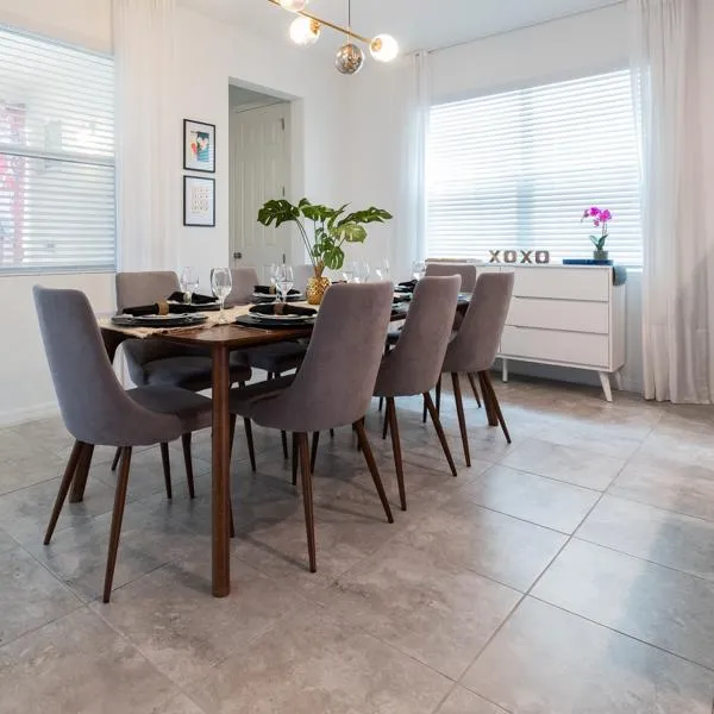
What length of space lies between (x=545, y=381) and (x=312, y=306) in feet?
8.66

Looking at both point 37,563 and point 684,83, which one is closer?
point 37,563

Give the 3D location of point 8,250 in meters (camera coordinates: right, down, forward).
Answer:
(-2.03, -0.62, 3.38)

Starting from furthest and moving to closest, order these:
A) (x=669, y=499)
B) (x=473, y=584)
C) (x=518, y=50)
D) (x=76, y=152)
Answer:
(x=518, y=50)
(x=76, y=152)
(x=669, y=499)
(x=473, y=584)

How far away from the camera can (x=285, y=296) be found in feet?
8.61

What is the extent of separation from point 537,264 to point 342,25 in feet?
7.60

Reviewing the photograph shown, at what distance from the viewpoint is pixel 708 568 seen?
72.0 inches

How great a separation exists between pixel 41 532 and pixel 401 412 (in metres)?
2.13

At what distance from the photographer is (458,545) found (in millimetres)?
1978

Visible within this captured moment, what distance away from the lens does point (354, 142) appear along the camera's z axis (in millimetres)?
5477

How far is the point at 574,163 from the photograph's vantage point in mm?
4355

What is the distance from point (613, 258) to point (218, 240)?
297 centimetres

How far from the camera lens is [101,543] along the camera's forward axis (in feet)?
6.44

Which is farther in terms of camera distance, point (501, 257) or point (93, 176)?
point (501, 257)

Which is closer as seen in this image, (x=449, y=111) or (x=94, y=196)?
(x=94, y=196)

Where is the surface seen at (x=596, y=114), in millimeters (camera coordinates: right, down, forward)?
(1739, -1756, 4211)

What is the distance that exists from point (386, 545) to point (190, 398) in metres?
0.84

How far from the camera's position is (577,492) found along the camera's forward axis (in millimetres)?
2422

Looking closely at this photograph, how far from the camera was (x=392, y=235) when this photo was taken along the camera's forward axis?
526 cm

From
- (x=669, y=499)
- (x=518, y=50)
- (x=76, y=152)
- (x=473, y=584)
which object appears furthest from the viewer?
(x=518, y=50)

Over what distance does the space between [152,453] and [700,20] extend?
13.9 ft

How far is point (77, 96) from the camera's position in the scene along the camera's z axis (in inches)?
142

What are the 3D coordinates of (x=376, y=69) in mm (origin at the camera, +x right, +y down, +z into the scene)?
(176, -2583, 5219)
